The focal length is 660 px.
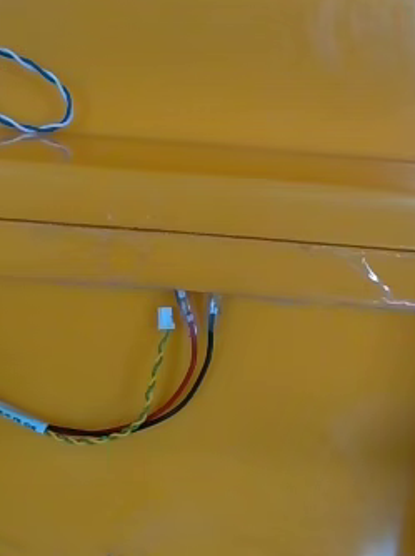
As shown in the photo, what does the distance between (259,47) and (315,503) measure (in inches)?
6.85

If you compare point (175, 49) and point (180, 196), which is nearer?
point (180, 196)

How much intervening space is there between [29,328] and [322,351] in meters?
0.109

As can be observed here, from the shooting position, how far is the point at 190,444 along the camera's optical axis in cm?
25.6

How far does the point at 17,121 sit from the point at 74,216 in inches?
2.83

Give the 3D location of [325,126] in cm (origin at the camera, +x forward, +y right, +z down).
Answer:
(23.2, 4.0, -5.2)

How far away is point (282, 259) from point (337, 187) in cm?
2.3

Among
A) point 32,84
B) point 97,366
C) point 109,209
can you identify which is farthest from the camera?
point 97,366

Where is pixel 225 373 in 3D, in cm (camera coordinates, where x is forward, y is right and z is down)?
(25.0, 0.6, 3.6)

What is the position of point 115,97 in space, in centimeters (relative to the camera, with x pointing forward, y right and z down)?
(22.1, -3.1, -6.1)

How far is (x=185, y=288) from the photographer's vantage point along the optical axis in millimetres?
174

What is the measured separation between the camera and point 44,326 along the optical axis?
0.783ft

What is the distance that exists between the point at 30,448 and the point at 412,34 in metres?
0.201

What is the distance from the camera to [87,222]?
167mm

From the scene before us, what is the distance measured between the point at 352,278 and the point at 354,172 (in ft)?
0.157

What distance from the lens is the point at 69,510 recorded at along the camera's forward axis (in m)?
0.258

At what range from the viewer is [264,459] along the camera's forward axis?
26.1 centimetres

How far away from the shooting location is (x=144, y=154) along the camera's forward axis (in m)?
0.210

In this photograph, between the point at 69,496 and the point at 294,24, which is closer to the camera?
the point at 294,24

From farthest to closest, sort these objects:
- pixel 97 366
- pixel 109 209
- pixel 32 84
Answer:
pixel 97 366 > pixel 32 84 > pixel 109 209

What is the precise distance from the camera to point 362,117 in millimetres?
232

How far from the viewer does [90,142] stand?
0.218 meters
